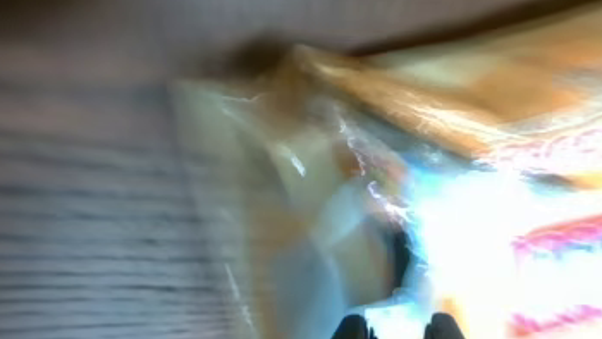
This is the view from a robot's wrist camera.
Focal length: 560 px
What's the distance to the spot at pixel (x=31, y=98) from the camera position (cm)? Round it.
12 cm
From this vantage point, how far off is the spot at pixel (x=463, y=124) (cm)? Round it.
14 cm
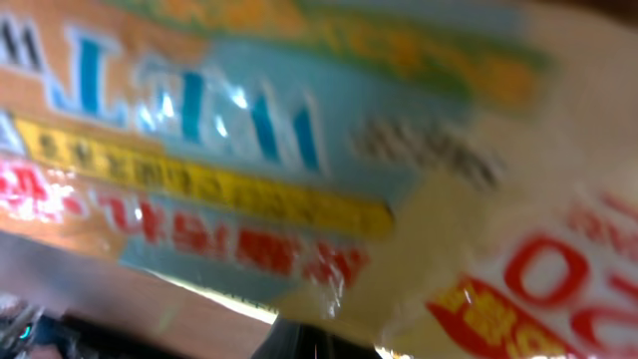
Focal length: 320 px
What's the distance to the spot at pixel (x=272, y=339) from the camera position (cm)? Round it.
6 cm
